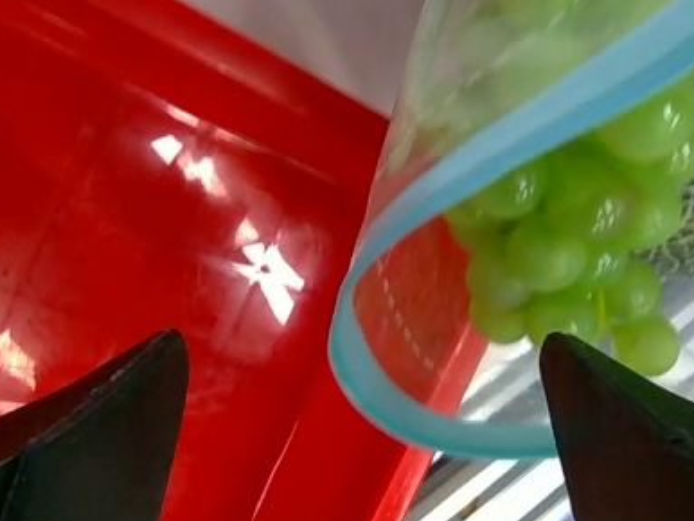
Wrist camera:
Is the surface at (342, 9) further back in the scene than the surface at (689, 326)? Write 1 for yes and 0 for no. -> 0
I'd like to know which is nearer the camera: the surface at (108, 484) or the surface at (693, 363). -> The surface at (108, 484).
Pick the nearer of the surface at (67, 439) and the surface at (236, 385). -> The surface at (67, 439).
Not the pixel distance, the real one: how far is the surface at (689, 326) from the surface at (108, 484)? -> 351 mm.
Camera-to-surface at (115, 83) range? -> 255 mm.
